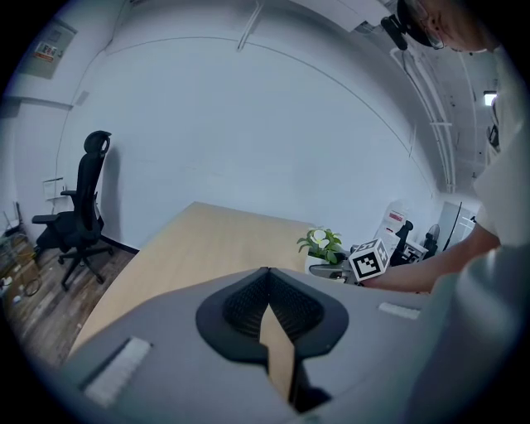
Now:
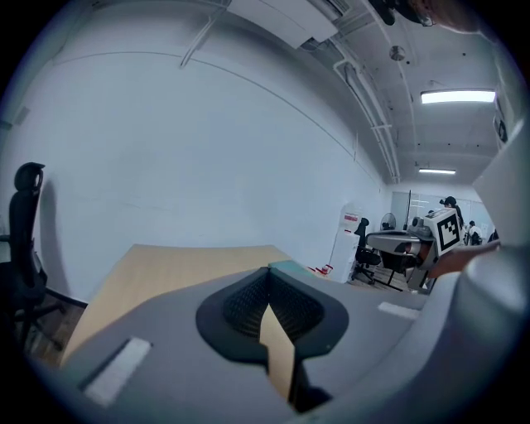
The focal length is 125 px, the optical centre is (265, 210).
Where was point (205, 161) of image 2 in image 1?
[264, 138]
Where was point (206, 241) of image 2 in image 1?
[256, 209]
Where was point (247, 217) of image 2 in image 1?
[294, 193]
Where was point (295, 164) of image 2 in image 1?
[347, 149]
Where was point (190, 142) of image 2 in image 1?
[251, 120]
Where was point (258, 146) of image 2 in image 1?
[313, 128]
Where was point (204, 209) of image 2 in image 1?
[258, 180]
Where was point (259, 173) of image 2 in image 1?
[311, 154]
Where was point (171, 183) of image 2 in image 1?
[233, 155]
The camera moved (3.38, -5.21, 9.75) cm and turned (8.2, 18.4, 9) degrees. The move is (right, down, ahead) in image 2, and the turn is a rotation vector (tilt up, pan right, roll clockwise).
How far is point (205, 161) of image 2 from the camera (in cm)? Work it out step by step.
In image 1: (264, 138)
Lens distortion: too large to triangulate
Estimated depth ≈ 71.8 cm
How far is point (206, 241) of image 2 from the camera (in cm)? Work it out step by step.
In image 1: (256, 209)
Lens distortion: small
With the camera's turn undone = (256, 209) rotated by (-8.2, -18.4, -9) degrees = (214, 233)
Shift in x = 214 − 206 = 8 px, too small to triangulate
Estimated depth ≈ 78.5 cm
